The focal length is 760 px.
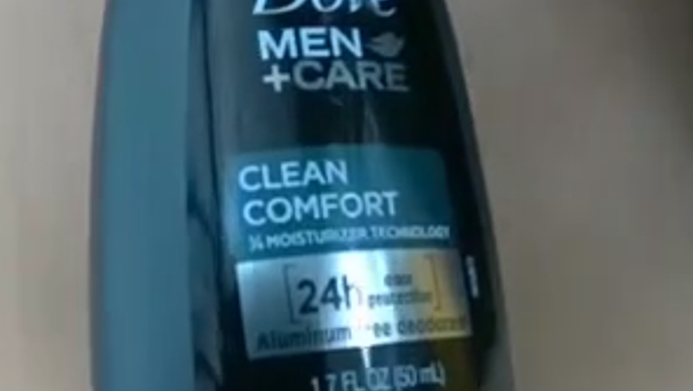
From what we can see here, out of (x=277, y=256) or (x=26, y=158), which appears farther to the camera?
(x=26, y=158)

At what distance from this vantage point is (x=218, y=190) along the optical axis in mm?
64

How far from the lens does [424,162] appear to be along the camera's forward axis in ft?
0.232

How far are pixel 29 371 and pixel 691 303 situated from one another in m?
0.089

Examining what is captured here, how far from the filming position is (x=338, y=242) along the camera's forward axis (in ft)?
0.214

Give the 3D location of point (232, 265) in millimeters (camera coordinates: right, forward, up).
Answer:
(-10, 63, -6)

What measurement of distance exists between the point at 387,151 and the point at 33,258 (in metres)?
0.059

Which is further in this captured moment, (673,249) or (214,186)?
(673,249)

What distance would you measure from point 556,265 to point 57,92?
0.068 meters

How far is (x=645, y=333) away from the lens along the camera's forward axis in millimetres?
100

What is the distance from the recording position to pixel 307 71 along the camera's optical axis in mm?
68

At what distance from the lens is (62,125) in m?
0.099

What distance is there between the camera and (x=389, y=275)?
67mm

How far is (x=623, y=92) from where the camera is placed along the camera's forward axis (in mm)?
97

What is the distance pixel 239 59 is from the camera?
6.7cm

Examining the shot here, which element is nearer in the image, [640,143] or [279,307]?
[279,307]

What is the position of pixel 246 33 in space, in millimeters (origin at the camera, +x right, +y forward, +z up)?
(-9, 67, 14)

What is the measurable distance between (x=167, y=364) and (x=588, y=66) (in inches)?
2.44

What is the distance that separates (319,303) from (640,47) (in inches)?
2.15

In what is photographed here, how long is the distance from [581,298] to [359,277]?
0.045m

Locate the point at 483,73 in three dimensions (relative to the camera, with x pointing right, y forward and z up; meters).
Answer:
(0.016, 0.097, 0.014)
